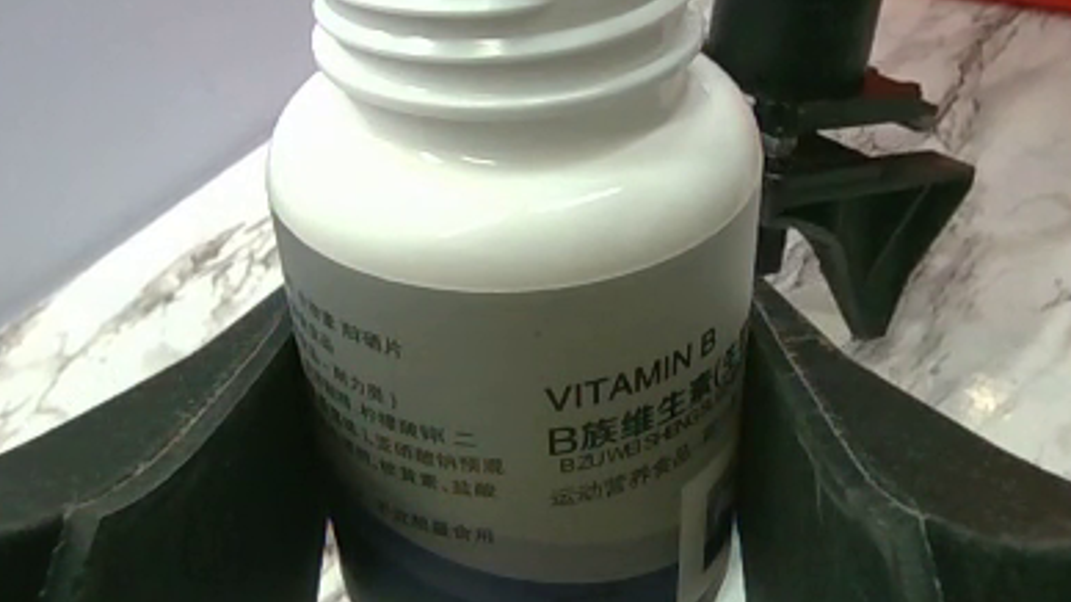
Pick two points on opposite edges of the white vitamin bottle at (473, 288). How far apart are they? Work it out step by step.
Actual size ≈ 4.5 cm
Edge pixels: (288, 288), (752, 288)
Size in pixels = 752 − 288 = 464 px
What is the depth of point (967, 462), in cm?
8.3
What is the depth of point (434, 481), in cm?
10.4
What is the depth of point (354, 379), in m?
0.102
